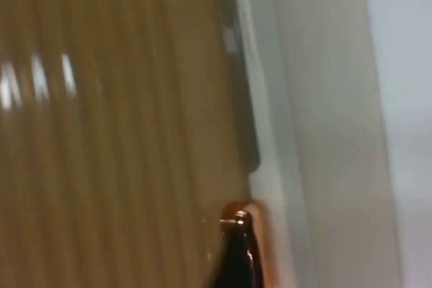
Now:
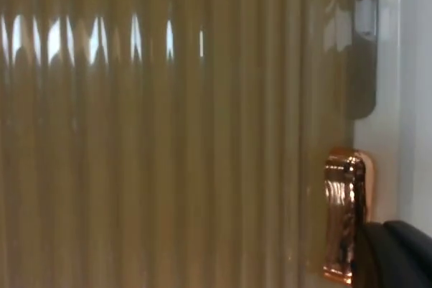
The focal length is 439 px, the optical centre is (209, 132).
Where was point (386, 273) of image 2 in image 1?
on the gripper
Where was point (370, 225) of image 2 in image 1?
on the gripper
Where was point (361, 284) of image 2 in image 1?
on the gripper
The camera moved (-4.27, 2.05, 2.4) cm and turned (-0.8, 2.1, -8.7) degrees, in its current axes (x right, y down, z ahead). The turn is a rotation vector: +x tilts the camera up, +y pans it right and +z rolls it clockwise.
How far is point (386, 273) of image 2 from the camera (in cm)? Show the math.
Same point in image 1: it moves with the camera, so can't triangulate
Depth by eye: about 8.9 cm
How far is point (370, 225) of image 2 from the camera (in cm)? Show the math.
Same point in image 1: it moves with the camera, so can't triangulate
Depth by eye: about 11.4 cm
